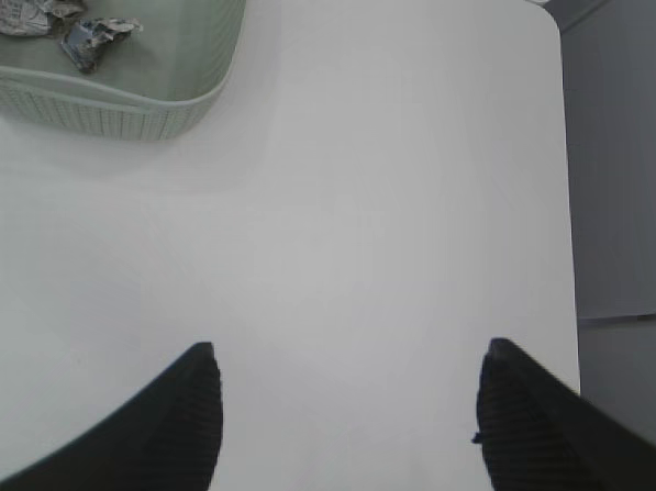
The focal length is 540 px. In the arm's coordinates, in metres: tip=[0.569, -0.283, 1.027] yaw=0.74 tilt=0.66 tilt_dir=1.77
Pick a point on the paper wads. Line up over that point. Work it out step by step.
Paper wads: pixel (92, 34)
Going straight down, the gripper lands at: (201, 329)
Gap right in the image ≈ -0.070 m
Gap up in the image ≈ 0.179 m
Image right, in the arm's axes = (cos(yaw), sin(yaw)) = (cos(0.74), sin(0.74)) = (0.738, 0.674)
Image up, in the arm's axes = (-sin(yaw), cos(yaw)) = (-0.674, 0.738)
Move = gap right × image right + gap up × image up = -0.070 × (0.738, 0.674) + 0.179 × (-0.674, 0.738) = (-0.172, 0.085) m
New position = tip + move = (0.569, -0.283) + (-0.172, 0.085) = (0.397, -0.198) m
Length of the move = √((-0.172)² + 0.085²) = 0.192 m
Lined up to begin with (within 0.02 m)? 0.192 ≥ 0.02, so no
